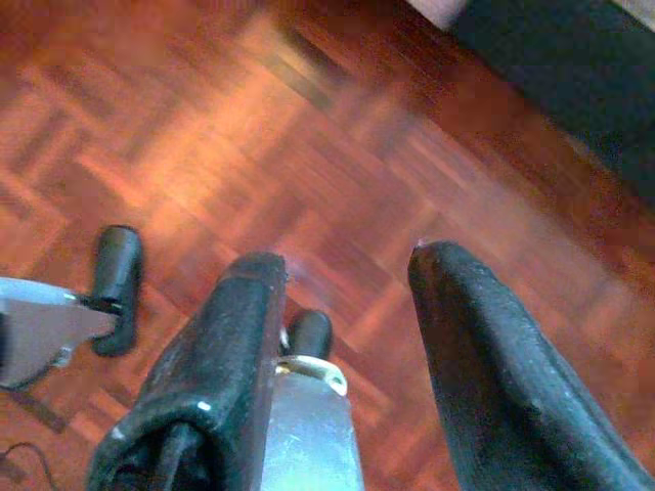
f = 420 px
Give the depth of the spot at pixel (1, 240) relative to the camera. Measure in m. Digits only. 0.672
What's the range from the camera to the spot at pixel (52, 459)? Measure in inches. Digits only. 27.2
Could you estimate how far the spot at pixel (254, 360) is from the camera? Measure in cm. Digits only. 5.9
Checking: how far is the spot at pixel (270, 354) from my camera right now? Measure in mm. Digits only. 66
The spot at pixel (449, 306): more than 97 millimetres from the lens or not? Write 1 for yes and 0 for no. 0
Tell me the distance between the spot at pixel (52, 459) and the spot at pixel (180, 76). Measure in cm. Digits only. 67.5
